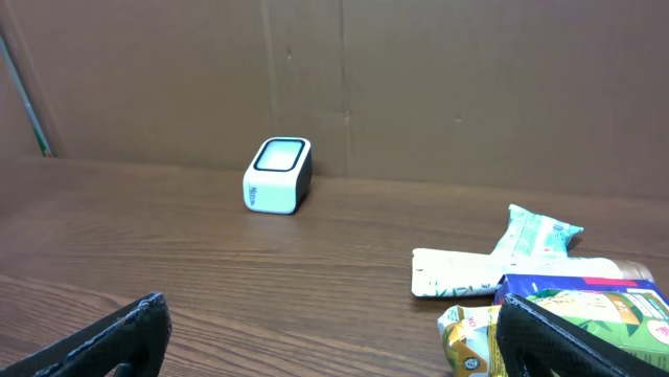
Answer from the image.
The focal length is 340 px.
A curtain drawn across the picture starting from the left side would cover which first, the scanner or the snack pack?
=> the scanner
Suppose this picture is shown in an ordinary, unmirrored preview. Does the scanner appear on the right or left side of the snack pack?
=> left
